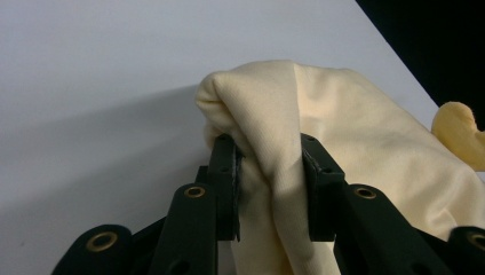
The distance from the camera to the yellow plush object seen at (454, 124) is 16 cm.
